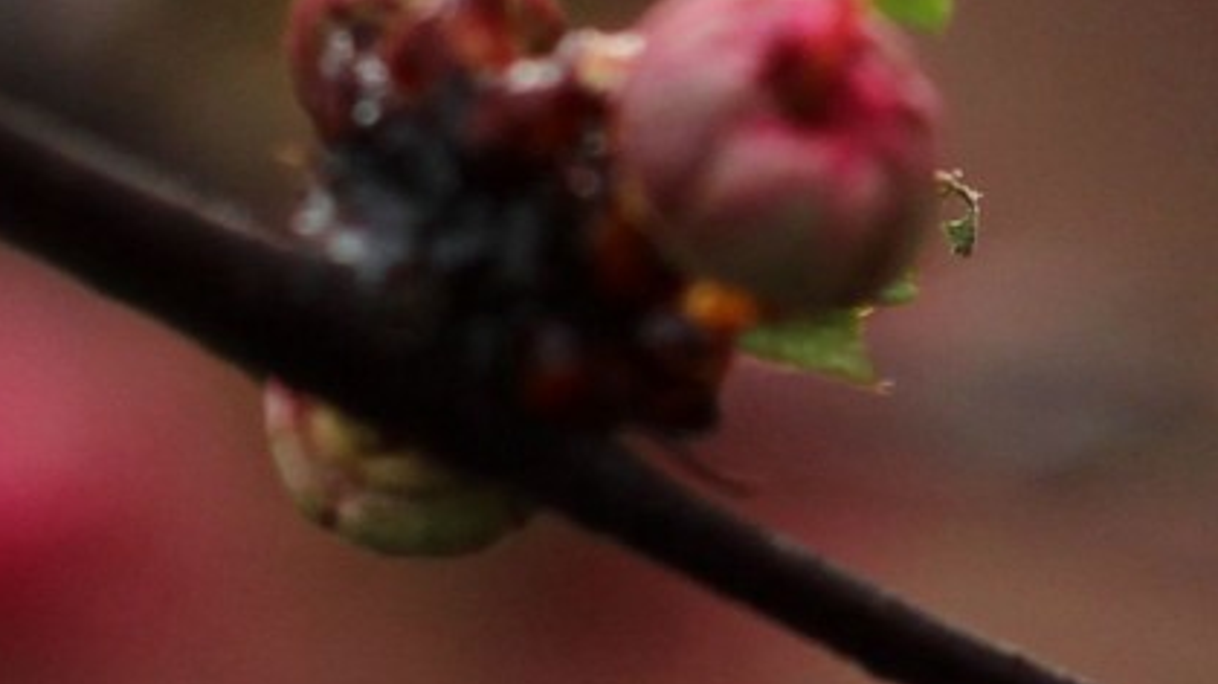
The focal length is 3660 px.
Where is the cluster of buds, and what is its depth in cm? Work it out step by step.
Pixel: (598, 186)
Edges: (274, 401), (917, 71)
Span in the image = √((917 − 274)² + (401 − 71)²) = 723 px
Real span ≈ 1.3 cm
Depth = focal length × real span / span in the image = 3660 × 1.3 / 723 = 6.6 cm
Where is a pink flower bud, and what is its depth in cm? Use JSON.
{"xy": [778, 137], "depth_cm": 6.4}
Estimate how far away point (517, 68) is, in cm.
6.9
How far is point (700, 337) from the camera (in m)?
0.067
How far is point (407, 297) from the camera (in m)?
0.065
